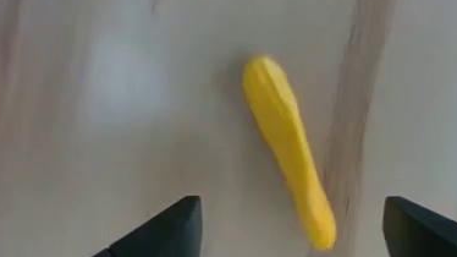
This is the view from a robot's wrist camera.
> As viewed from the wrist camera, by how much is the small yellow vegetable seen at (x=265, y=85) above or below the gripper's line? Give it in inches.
1.2in up
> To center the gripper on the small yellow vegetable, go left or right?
left
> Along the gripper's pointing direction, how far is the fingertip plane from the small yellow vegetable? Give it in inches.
1.1in
